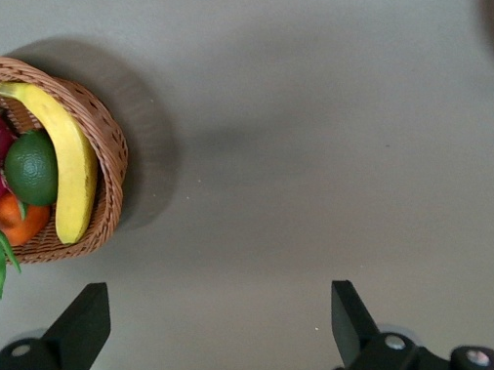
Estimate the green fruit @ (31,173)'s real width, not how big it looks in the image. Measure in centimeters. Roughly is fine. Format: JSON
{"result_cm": 6}

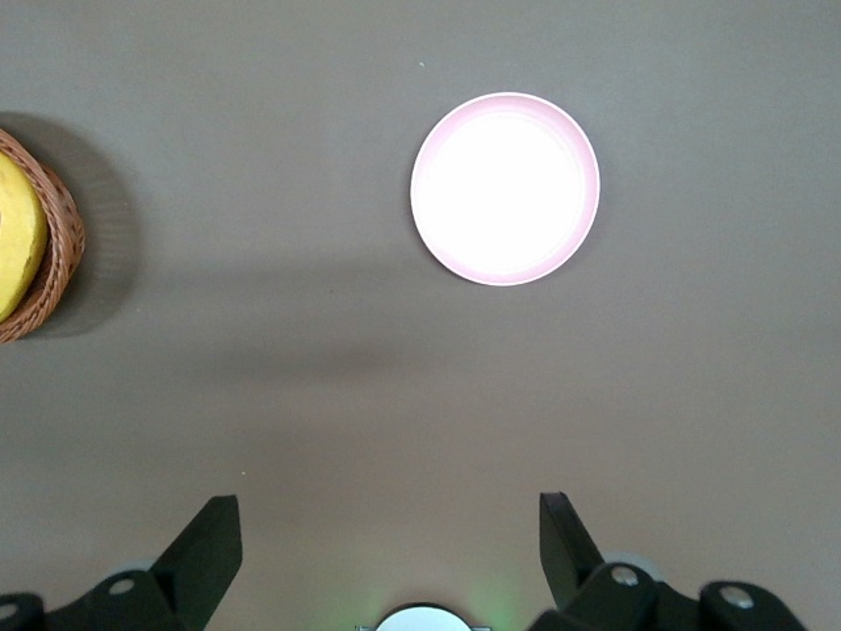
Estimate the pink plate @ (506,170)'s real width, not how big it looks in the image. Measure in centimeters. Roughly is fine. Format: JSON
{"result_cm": 20}

